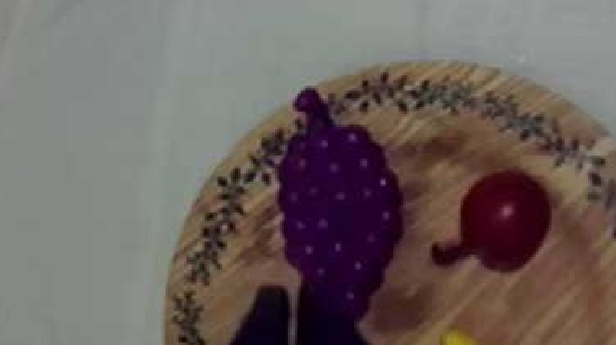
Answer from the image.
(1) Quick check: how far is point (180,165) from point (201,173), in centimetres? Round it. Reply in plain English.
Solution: The 3D distance between point (180,165) and point (201,173) comes to 2 centimetres.
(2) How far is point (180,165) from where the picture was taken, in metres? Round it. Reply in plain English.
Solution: Measured from the camera, point (180,165) is 0.44 metres away.
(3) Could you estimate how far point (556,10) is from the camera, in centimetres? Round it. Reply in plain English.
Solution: Point (556,10) has a depth from the camera of 37 centimetres.
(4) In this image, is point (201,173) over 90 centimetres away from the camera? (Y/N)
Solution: N
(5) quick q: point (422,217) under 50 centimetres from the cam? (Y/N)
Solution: Y
